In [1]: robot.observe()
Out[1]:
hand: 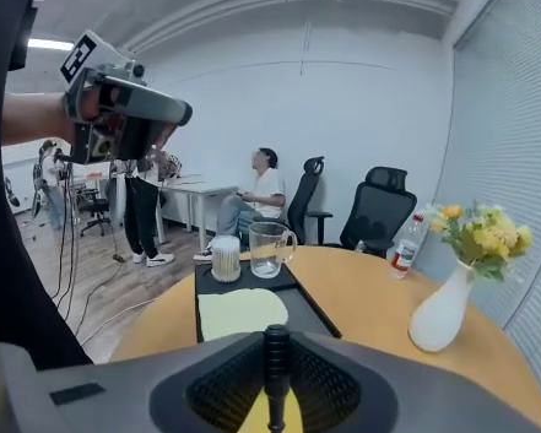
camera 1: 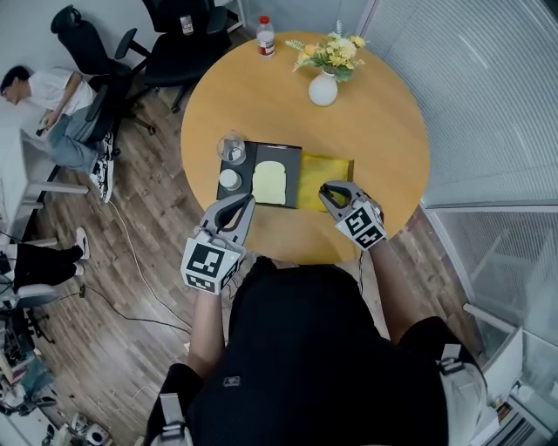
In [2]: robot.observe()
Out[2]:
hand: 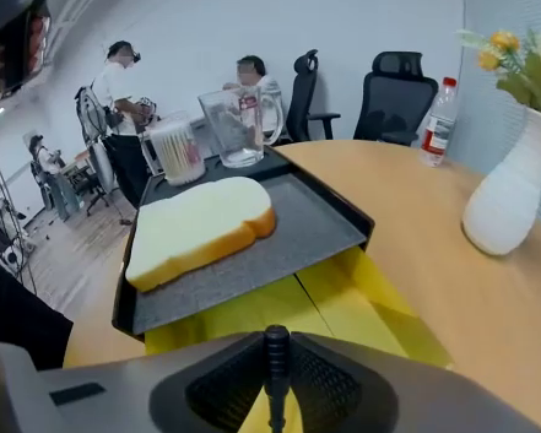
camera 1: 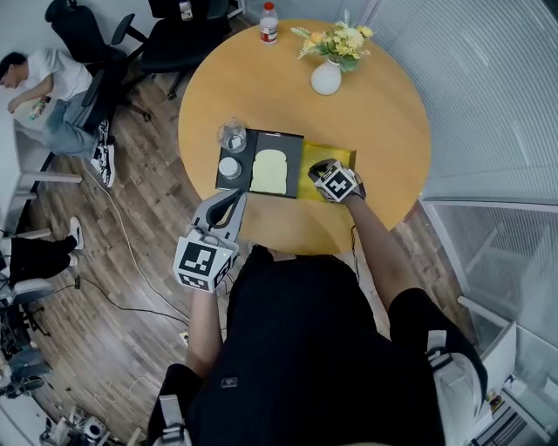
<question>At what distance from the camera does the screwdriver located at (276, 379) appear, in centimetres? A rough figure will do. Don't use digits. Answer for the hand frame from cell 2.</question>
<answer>Nine centimetres</answer>
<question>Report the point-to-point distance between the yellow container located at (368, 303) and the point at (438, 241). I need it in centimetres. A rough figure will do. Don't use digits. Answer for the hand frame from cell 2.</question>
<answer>Seventeen centimetres</answer>
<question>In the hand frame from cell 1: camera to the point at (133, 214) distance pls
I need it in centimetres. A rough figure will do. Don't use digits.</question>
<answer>One hundred fifty-seven centimetres</answer>
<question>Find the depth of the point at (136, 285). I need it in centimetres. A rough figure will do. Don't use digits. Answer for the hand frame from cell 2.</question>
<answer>Twelve centimetres</answer>
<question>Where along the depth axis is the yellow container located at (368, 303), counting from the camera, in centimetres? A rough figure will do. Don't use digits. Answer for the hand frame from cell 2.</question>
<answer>Fifteen centimetres</answer>
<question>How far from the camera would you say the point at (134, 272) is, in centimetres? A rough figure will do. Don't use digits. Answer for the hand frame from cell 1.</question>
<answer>One hundred fifty-four centimetres</answer>
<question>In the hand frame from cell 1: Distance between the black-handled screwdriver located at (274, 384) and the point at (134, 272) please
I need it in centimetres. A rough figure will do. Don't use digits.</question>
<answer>Two hundred three centimetres</answer>
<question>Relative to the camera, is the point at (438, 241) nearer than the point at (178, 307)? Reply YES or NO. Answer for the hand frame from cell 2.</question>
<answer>NO</answer>
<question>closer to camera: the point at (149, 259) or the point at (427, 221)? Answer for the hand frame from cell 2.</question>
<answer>The point at (149, 259)</answer>
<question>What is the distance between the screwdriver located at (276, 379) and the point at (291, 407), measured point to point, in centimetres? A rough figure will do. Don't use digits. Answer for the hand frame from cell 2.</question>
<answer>Six centimetres</answer>
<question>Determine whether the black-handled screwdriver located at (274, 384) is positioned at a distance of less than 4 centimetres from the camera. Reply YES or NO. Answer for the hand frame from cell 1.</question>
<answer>NO</answer>
